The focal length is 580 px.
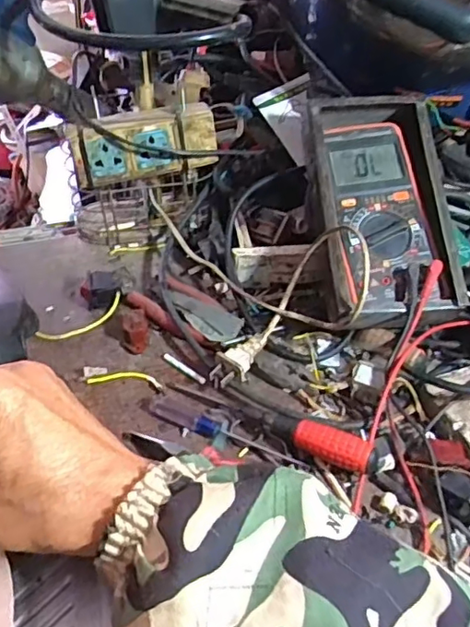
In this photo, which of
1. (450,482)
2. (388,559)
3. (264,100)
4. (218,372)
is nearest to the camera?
(388,559)

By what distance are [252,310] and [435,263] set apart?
0.164m

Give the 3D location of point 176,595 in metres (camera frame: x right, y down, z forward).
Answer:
(-0.023, 0.109, 0.229)

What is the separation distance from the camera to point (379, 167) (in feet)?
1.703

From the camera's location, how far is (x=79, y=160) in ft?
1.711

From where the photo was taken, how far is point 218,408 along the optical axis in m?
0.459

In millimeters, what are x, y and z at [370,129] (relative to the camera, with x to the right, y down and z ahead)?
(127, -172, 532)

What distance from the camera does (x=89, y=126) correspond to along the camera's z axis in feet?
1.707

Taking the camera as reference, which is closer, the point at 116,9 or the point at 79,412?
the point at 79,412

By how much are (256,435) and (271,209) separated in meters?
0.244

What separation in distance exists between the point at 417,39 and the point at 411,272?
21.4 centimetres

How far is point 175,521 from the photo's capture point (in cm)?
24.2

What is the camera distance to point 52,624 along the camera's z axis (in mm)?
277

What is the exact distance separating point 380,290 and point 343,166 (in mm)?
124

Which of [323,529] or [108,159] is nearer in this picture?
[323,529]

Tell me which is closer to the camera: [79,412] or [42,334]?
[79,412]

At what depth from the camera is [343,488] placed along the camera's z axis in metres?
0.407

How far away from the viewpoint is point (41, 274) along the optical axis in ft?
1.896

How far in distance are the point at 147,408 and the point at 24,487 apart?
0.203 meters

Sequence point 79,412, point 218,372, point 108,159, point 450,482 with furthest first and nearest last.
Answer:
point 108,159 → point 218,372 → point 450,482 → point 79,412

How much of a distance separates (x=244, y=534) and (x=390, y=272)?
29.6 centimetres

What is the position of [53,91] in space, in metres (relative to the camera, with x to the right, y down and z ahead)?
(-0.162, -0.199, 0.514)

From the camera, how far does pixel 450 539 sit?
37.8 cm
